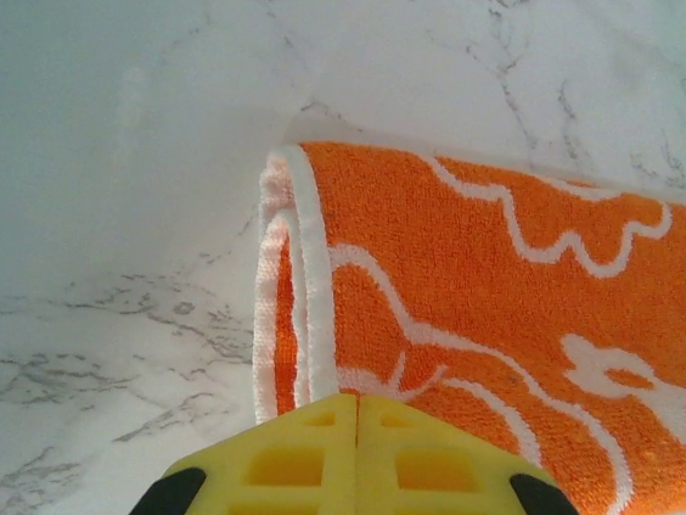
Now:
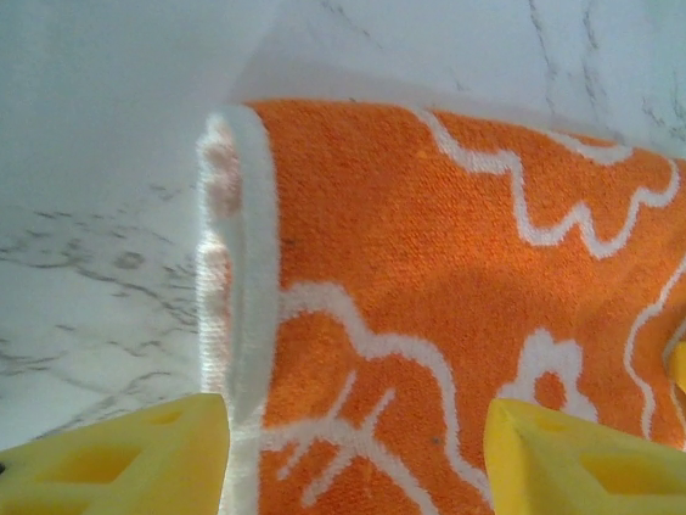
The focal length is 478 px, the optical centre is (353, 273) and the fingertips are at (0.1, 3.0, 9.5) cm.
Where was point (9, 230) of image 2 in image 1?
[104, 288]
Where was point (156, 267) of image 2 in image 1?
[202, 312]
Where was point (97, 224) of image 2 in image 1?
[162, 282]
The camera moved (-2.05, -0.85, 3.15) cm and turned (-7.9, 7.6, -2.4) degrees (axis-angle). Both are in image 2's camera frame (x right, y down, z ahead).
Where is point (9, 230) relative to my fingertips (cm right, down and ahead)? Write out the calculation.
Match in image 1: (104, 288)
Lens distortion: small
Without the rotation = (104, 288) rotated by (7.9, -7.6, 2.4) degrees = (16, 207)
Parallax in y = 207 − 230 = -23 px
Pixels from centre = 207 − 273 = -66 px
Depth = (focal length × move down − pixels from centre × move ahead) ÷ parallax = (478 × (-0.85) − (-66) × 3.15) ÷ (-23) = (-406.3 − (-207.9)) ÷ (-23) = -198.4 ÷ (-23) = 8.6 cm
Right of the camera = (x − centre x) × depth ÷ focal length = (9 − 353) × 8.6 ÷ 478 = -6.2 cm
Down from the camera = (y − centre y) × depth ÷ focal length = (230 − 273) × 8.6 ÷ 478 = -0.8 cm
From the fingertips = (right, down, depth) − fingertips = (-6.2, -0.8, 8.6) − (0.1, 3.0, 9.5) = (-6.3, -3.8, -0.9) cm
Between the fingers? no
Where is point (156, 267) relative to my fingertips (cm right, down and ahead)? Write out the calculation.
Match in image 1: (202, 312)
Lens distortion: small
Without the rotation = (202, 312) rotated by (7.9, -7.6, 2.4) degrees = (129, 238)
Parallax in y = 238 − 267 = -29 px
Pixels from centre = 238 − 273 = -35 px
Depth = (focal length × move down − pixels from centre × move ahead) ÷ parallax = (478 × (-0.85) − (-35) × 3.15) ÷ (-29) = (-406.3 − (-110.25)) ÷ (-29) = -296.05 ÷ (-29) = 10.2 cm
Right of the camera = (x − centre x) × depth ÷ focal length = (156 − 353) × 10.2 ÷ 478 = -4.2 cm
Down from the camera = (y − centre y) × depth ÷ focal length = (267 − 273) × 10.2 ÷ 478 = -0.1 cm
From the fingertips = (right, down, depth) − fingertips = (-4.2, -0.1, 10.2) − (0.1, 3.0, 9.5) = (-4.3, -3.1, 0.7) cm
Between the fingers? no
